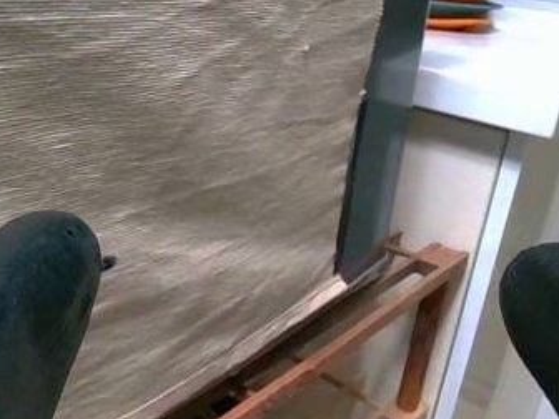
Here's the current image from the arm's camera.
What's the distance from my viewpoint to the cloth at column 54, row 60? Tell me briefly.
0.233 metres or so.
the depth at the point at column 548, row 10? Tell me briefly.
1.013 metres, roughly.
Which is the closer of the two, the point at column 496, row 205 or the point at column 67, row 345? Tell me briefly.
Looks like the point at column 67, row 345.
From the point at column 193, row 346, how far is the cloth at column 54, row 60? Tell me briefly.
That's roughly 0.172 metres.
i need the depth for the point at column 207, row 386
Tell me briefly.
0.366 metres from the camera.
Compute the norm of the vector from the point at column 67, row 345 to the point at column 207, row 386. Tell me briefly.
0.287 metres or so.
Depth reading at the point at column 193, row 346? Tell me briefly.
0.345 metres or so.
